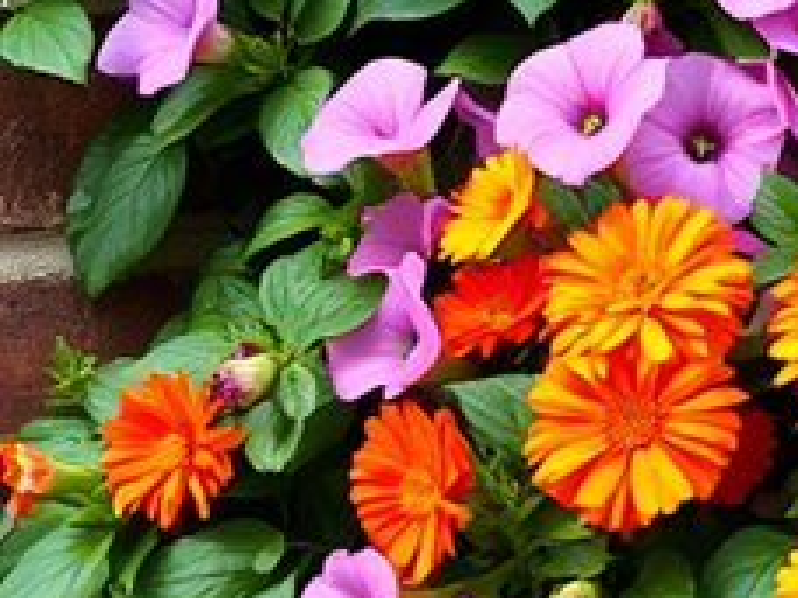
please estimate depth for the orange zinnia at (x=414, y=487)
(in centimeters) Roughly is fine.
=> Around 140 centimeters.
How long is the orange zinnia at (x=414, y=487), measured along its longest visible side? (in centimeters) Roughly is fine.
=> Around 5 centimeters.
